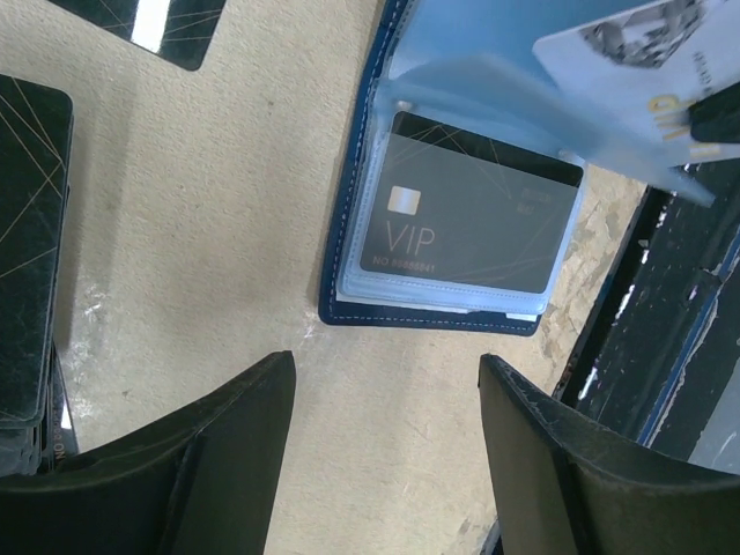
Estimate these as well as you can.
Advance the TCP 0.1m along its approach direction: would it remain short of the black card at (473, 205)? (yes/no)
no
Would the gripper have to move left or right to meet the black card at (473, 205)? Tell me briefly.
Right.
